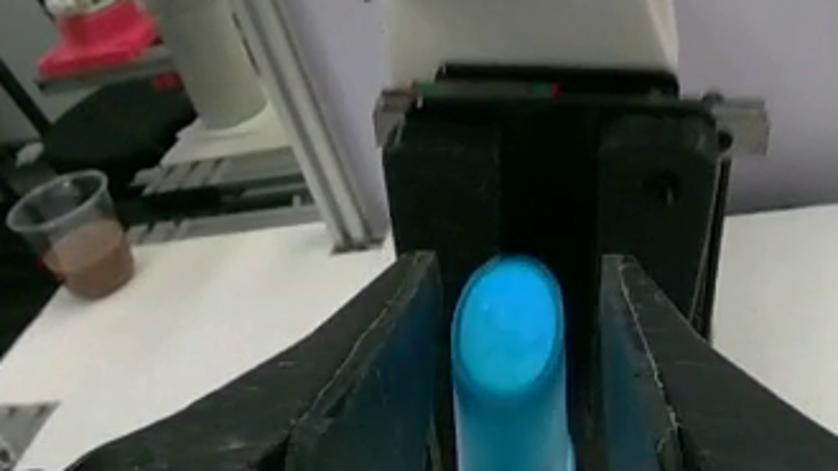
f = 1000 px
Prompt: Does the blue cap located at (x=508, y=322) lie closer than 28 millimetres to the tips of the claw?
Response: yep

